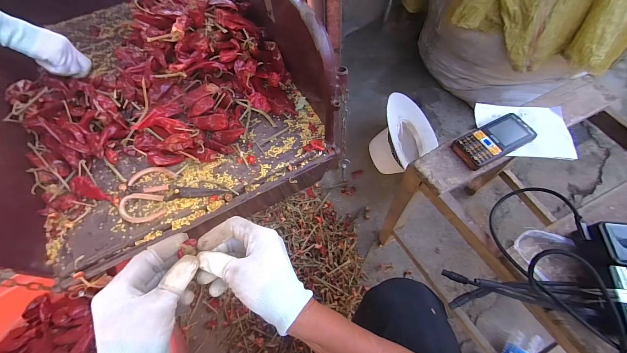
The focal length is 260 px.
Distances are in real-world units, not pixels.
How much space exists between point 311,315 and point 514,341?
25.37 inches

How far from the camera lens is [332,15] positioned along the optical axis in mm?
475

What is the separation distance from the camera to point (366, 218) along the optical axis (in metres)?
0.83

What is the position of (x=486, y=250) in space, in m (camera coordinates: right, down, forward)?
(0.252, 0.108, 0.385)

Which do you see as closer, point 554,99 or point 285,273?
point 285,273

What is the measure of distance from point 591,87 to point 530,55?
268 millimetres

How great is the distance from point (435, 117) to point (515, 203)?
1.311ft

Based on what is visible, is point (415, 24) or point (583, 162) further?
point (415, 24)

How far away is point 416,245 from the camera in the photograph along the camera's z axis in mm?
793

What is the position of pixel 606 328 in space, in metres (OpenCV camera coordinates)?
(0.319, 0.165, 0.288)

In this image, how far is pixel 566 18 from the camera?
639mm

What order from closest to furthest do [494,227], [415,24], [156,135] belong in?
1. [156,135]
2. [494,227]
3. [415,24]

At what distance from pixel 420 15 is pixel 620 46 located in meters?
0.66

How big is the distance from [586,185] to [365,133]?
672 millimetres

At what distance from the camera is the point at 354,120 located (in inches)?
41.48

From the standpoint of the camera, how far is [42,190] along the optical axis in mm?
478

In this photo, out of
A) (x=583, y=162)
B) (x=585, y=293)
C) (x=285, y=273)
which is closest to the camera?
(x=285, y=273)

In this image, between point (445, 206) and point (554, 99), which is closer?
point (445, 206)

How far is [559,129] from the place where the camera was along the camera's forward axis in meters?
0.43

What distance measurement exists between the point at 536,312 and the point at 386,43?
1249mm

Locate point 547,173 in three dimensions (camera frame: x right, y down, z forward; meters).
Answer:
(0.729, -0.011, 0.823)

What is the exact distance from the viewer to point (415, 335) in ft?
1.01

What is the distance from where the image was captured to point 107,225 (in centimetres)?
45.9
